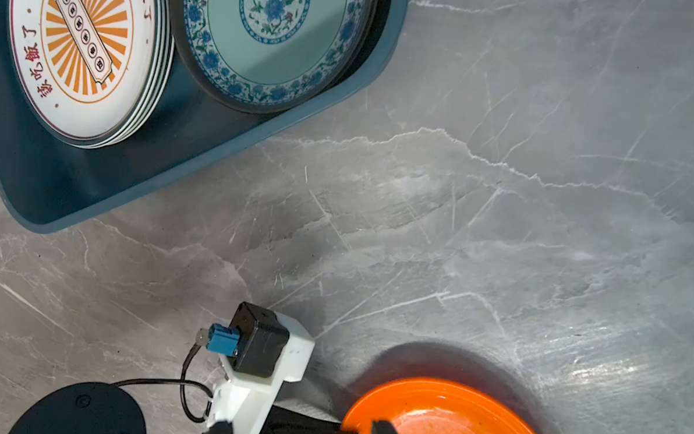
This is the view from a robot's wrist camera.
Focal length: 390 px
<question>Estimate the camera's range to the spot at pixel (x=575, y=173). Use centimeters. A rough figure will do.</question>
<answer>25 cm, roughly.</answer>
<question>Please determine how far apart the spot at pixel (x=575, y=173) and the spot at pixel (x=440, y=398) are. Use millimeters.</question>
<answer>That's roughly 165 mm.</answer>
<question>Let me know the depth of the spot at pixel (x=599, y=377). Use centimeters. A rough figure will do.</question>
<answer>Roughly 27 cm.</answer>
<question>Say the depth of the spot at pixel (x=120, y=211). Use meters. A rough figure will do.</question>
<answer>The depth is 0.35 m.</answer>
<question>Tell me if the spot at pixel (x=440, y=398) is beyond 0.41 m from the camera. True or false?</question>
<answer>false</answer>
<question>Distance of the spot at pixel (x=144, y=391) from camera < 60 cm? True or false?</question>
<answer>true</answer>
